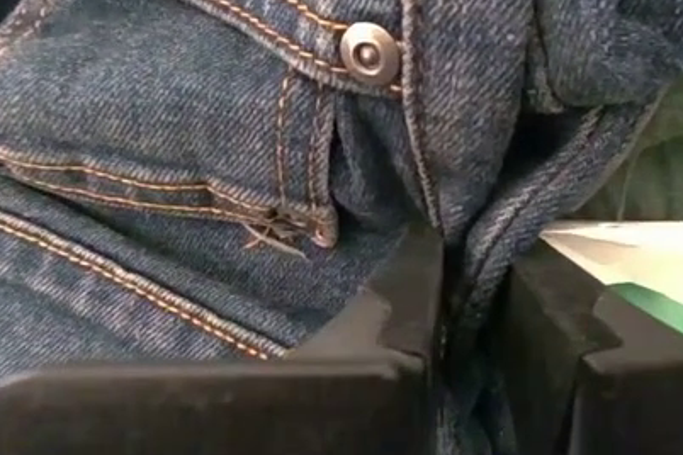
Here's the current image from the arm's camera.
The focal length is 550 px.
Could you tell me how far to the left or right the white tag is from the fingers?

Close to 35 millimeters right.

Compute the lateral displacement of the metal rivet from the center of the fingertips.

Roughly 17 millimeters left for the metal rivet.

Should the gripper go up or down in the onboard camera view so it's aimed squarely at the metal rivet?

Go up.

